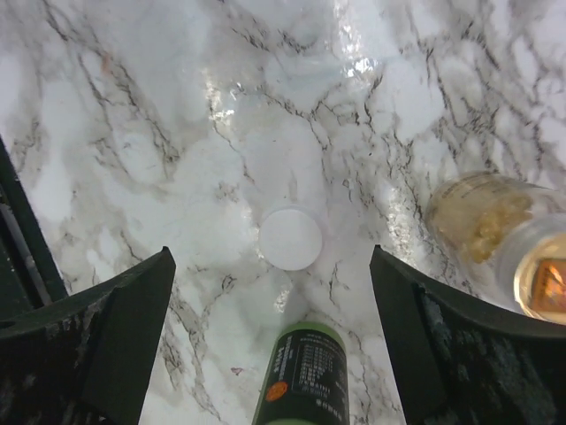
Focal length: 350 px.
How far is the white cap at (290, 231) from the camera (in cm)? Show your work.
True size ~ 3.9 cm
Edge pixels: (290, 206), (290, 270)
Size in pixels = 270 - 206 = 64 px
Depth = focal length * true size / size in pixels = 350 * 3.9 / 64 = 21.3 cm
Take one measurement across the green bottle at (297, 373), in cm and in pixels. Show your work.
True size ~ 4.7 cm
Edge pixels: (266, 373), (347, 373)
Size in pixels = 347 - 266 = 81 px
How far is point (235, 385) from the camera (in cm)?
25.3
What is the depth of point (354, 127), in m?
0.20
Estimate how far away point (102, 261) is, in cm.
24.3
